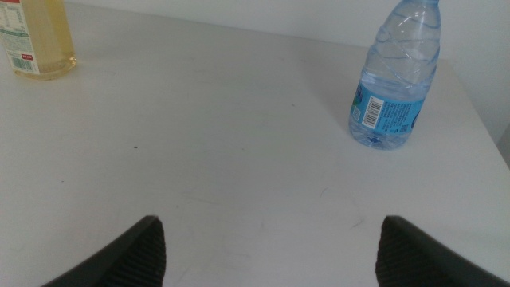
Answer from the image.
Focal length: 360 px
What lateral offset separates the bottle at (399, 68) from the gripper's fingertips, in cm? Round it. That's 12 cm right.
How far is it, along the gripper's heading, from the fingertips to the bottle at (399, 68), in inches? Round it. It's 9 in.
